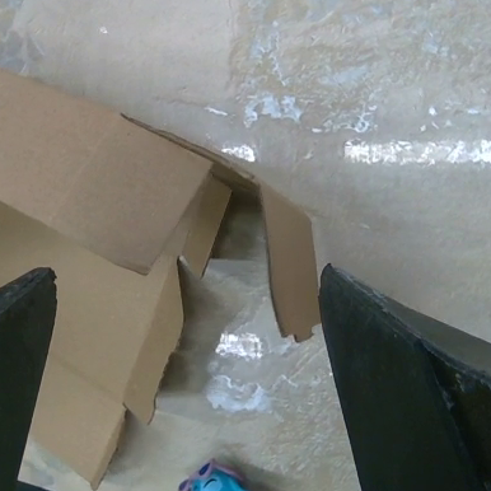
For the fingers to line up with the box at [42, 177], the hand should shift 0.054 meters to the left.
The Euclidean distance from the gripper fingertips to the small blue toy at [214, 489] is 0.143 meters.
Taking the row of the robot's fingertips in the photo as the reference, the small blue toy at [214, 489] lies below it.
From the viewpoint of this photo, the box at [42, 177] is 0.188 meters away.
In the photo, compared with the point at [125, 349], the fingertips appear higher.
